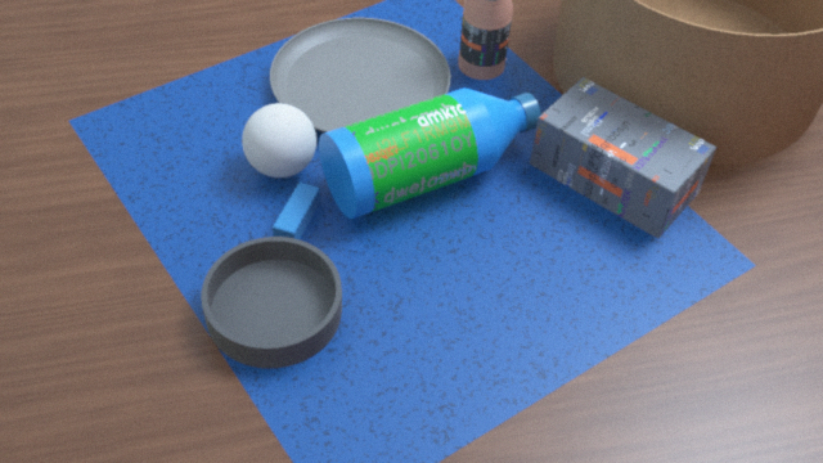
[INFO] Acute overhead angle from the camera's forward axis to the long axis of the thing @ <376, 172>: 60 deg
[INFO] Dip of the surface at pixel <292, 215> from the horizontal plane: 0 deg
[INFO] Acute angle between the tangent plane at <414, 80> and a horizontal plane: 0 deg
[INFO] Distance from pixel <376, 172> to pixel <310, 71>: 0.190 m
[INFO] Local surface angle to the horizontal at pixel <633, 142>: 0 deg
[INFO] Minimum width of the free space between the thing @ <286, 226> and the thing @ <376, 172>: 0.010 m
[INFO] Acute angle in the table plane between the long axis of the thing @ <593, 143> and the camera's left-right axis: 39 deg
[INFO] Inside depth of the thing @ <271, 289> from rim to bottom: 0.022 m
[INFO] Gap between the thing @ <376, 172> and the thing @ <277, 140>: 0.005 m
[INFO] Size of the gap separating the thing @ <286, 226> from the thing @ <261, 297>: 0.012 m
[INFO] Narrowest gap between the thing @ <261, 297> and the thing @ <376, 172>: 0.043 m
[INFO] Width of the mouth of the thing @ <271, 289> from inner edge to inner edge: 0.089 m
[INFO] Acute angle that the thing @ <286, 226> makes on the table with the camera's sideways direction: 71 deg
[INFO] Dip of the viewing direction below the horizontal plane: 50 deg
